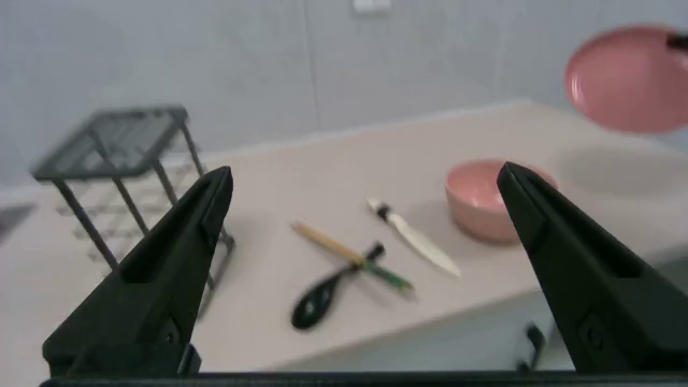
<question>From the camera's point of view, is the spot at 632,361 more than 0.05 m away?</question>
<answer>Yes</answer>
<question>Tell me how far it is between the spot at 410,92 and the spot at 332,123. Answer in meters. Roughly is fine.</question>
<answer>~0.21 m</answer>
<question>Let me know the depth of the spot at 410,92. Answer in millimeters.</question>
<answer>~901 mm</answer>
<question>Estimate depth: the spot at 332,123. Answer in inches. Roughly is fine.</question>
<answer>~35 in</answer>
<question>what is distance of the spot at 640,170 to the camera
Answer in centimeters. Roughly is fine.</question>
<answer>~62 cm</answer>
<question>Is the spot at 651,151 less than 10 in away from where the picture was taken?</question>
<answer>No</answer>
